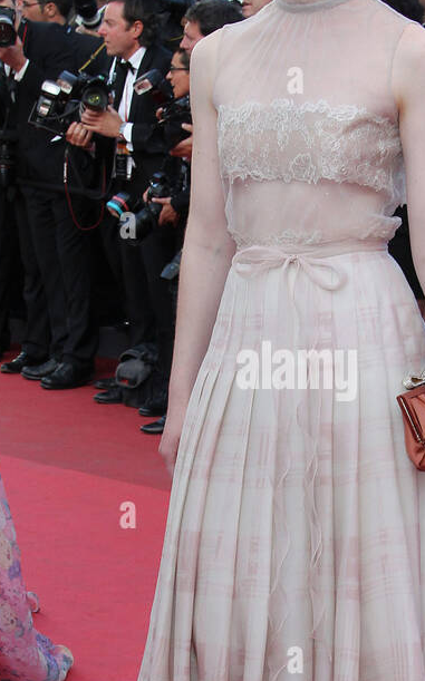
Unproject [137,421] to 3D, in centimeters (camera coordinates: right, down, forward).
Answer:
(-35, 39, 806)

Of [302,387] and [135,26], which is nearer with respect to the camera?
[302,387]

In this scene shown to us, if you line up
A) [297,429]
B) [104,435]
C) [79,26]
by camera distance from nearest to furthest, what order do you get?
[297,429]
[104,435]
[79,26]

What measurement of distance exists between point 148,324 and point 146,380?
0.29 m

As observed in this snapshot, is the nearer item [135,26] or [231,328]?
[231,328]

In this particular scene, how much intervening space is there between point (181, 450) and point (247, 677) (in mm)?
399

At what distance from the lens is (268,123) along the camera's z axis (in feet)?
8.51

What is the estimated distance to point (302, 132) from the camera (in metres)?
2.57

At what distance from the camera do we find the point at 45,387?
8.96 meters

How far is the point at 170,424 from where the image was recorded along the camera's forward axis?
2.80 metres

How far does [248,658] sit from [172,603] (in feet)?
0.56

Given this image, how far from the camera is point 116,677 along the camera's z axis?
4.48 metres

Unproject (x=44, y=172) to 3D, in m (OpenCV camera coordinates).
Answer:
(-0.88, -0.88, 8.98)

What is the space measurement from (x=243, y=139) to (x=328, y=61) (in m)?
0.18

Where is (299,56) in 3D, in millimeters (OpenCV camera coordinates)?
(134, -435, 2621)

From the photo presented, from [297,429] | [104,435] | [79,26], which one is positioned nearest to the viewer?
[297,429]

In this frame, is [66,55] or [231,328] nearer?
[231,328]

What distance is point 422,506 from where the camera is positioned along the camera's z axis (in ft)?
8.54

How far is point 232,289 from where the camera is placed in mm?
2712

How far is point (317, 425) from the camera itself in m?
2.61

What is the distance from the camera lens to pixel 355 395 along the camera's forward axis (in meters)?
2.61

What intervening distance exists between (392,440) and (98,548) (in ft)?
10.8

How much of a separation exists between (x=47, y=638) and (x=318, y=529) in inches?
87.4
